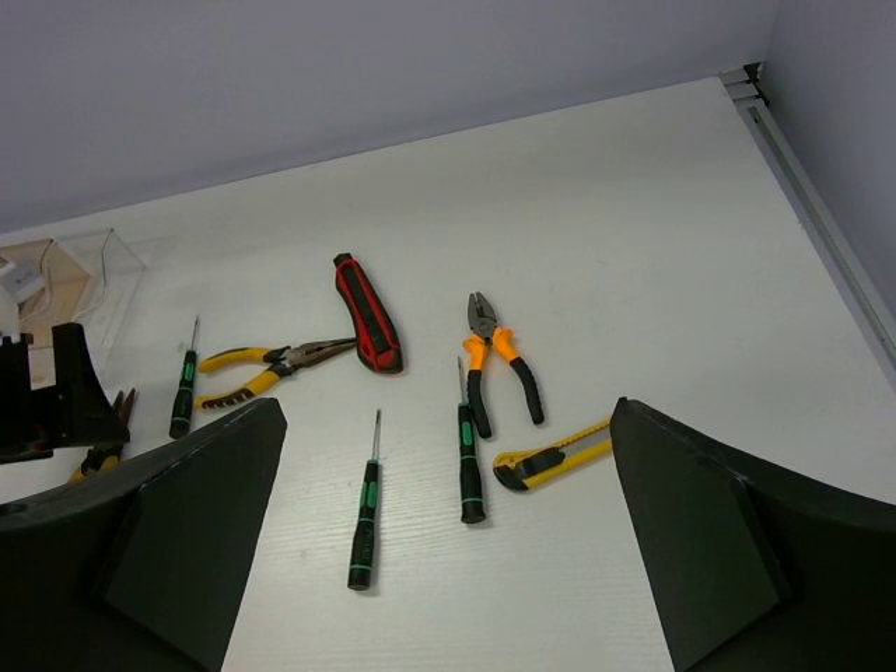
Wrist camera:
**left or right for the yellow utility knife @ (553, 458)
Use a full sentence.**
To center on the yellow utility knife @ (553, 458), the arm must translate right.

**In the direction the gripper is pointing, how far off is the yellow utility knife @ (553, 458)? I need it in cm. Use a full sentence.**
For the fingertips to be even with the yellow utility knife @ (553, 458), the arm must advance 11.8 centimeters.

